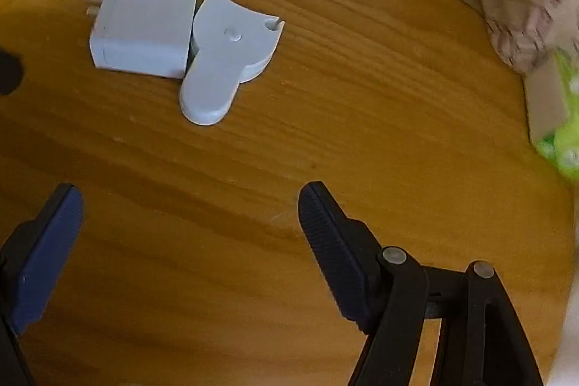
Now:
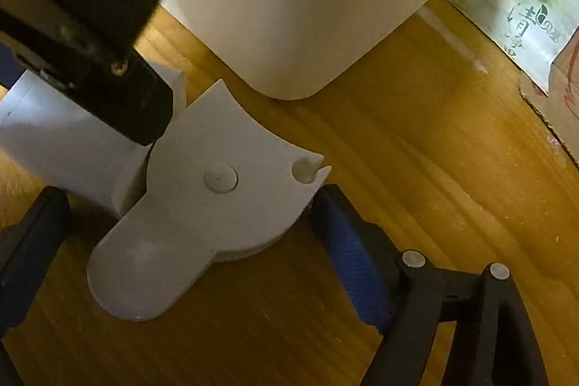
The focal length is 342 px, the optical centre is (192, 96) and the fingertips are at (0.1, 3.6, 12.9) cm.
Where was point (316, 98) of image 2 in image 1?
out of view
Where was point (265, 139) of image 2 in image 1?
[246, 13]
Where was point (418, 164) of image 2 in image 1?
out of view
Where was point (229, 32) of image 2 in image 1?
out of view
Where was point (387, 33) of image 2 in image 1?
out of view
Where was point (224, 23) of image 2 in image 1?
out of view
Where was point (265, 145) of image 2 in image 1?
[247, 16]
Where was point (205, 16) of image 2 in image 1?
out of view
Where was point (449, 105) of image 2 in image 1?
out of view
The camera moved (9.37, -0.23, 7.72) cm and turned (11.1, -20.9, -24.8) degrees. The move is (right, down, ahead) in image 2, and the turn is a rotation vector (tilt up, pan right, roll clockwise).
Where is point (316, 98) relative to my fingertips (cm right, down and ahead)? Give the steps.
Match in image 1: out of view, so can't triangulate
Depth by eye ≈ 14.6 cm
Right of the camera ≈ 5.6 cm
Down from the camera ≈ 0.1 cm
Offset = (right, down, depth) - fingertips = (5.6, 0.1, 14.6) - (0.1, 3.6, 12.9) = (5.5, -3.5, 1.7) cm
If I closed now, would that point be between the fingertips? no
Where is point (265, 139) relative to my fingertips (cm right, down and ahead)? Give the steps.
Match in image 1: (246, 13)
Lens distortion: small
Corrected for the turn = (246, 13) rotated by (-11.1, 20.9, 24.8) degrees = (403, 135)
Parallax in x = 403 - 265 = 138 px
Pixels from centre = 403 - 192 = 211 px
Depth = (focal length * move right - pixels from centre * move ahead) / parallax = (342 * 9.37 - 211 * 7.72) / 138 = (3204.54 - 1628.92) / 138 = 1575.62 / 138 = 11.4 cm
Right of the camera = (x - centre x) * depth / focal length = (265 - 192) * 11.4 / 342 = 2.4 cm
Down from the camera = (y - centre y) * depth / focal length = (139 - 96) * 11.4 / 342 = 1.4 cm
Offset = (right, down, depth) - fingertips = (2.4, 1.4, 11.4) - (0.1, 3.6, 12.9) = (2.3, -2.2, -1.5) cm
If I closed now, would that point be between the fingertips? no
